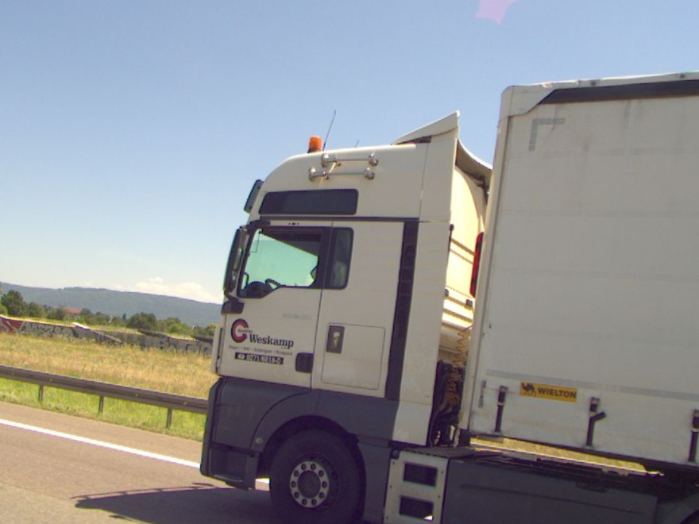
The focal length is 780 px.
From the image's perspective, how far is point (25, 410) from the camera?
1597 cm

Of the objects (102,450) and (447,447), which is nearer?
(447,447)

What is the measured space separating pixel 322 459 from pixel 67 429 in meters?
8.04

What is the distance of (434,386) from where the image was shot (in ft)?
22.6

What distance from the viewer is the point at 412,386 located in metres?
6.98

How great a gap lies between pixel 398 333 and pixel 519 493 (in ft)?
5.56

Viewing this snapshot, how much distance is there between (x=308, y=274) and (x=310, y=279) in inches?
5.4

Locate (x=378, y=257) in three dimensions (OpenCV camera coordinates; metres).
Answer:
(0.25, -0.03, 7.25)

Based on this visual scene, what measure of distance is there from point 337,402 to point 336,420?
0.17 meters

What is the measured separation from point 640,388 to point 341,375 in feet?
8.51

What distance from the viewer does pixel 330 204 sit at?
777 centimetres

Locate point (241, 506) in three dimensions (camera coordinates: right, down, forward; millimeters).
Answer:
(-1187, 2570, 8323)

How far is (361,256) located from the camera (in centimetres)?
750

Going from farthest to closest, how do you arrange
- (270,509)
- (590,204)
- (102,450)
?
(102,450), (270,509), (590,204)

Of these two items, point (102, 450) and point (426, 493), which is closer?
point (426, 493)

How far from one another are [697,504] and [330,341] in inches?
133

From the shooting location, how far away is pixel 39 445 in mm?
10954

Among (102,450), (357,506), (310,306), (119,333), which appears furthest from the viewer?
(119,333)

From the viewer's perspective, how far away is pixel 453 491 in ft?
21.5

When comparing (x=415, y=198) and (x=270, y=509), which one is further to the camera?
(x=270, y=509)

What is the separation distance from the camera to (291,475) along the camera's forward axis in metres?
7.45

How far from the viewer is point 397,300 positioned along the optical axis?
7183mm

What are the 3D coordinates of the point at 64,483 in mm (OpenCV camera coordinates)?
(-3108, 2299, 8144)
